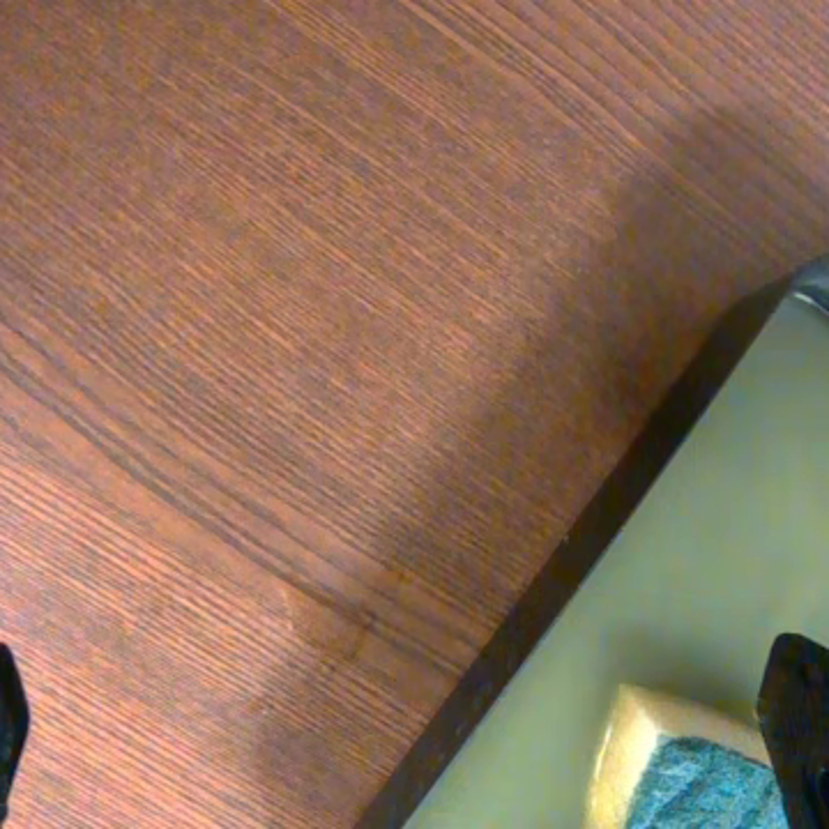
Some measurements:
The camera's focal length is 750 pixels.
Relative to the gripper, how far over to the left or right is the shallow pale liquid?
a) 13.9 cm to the right
b) 13.9 cm to the left
Answer: a
Give the along-axis distance from the fingertip plane to the shallow pale liquid.
a) 5.6 cm
b) 8.5 cm
c) 13.0 cm
d) 19.9 cm
Answer: c
